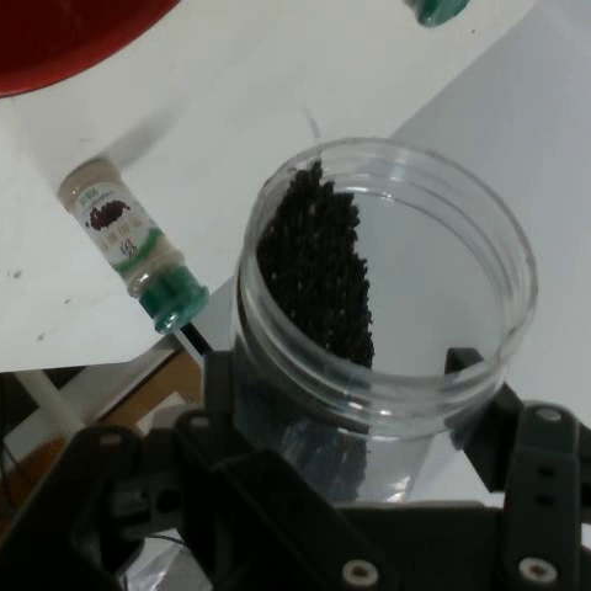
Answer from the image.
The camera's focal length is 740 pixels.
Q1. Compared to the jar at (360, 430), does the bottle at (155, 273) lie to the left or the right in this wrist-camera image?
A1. left

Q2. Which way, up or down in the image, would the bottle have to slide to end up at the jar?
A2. down

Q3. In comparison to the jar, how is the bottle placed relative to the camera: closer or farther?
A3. farther

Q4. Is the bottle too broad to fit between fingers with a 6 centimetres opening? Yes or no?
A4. No.

